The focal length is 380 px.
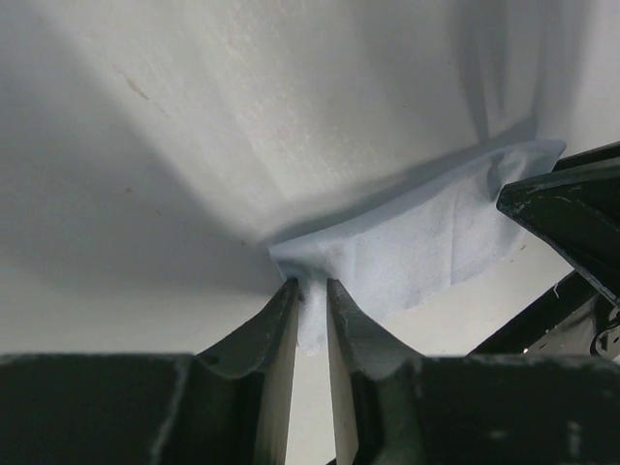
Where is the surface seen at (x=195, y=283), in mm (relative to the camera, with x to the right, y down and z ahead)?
(-42, 17, 134)

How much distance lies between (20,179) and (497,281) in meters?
0.217

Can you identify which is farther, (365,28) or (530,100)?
(530,100)

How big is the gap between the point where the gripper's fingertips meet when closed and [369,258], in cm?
2.9

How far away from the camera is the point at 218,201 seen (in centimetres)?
12.3

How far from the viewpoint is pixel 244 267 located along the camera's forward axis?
13.9 cm

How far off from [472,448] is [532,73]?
6.59 inches

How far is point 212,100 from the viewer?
0.356ft

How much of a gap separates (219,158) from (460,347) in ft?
0.615

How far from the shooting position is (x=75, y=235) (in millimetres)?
110

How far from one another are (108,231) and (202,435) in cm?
9.3

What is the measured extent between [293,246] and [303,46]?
67 millimetres

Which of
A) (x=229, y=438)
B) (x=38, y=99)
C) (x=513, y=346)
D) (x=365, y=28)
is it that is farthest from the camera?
(x=513, y=346)

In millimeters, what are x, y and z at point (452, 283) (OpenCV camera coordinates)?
(71, 24, 193)

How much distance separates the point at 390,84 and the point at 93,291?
0.119m

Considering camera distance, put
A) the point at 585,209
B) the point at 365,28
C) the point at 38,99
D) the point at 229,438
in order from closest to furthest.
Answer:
the point at 229,438 → the point at 38,99 → the point at 365,28 → the point at 585,209

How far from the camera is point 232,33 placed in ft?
0.337

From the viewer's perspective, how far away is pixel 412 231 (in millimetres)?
163

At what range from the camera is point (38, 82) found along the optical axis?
0.091m

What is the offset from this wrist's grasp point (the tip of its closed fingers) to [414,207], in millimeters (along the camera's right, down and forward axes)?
(44, -29, 7)

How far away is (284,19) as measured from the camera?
10.7 cm

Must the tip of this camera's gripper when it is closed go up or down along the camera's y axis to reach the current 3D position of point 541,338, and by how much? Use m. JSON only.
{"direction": "down", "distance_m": 0.055}

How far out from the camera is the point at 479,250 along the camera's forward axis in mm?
188

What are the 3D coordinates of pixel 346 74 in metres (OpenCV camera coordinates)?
(0.011, -0.052, 0.121)

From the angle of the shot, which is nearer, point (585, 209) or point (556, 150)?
point (585, 209)

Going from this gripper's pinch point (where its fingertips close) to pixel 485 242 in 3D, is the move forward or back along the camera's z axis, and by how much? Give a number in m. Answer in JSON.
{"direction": "forward", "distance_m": 0.038}

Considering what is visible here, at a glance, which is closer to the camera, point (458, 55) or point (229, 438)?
point (229, 438)
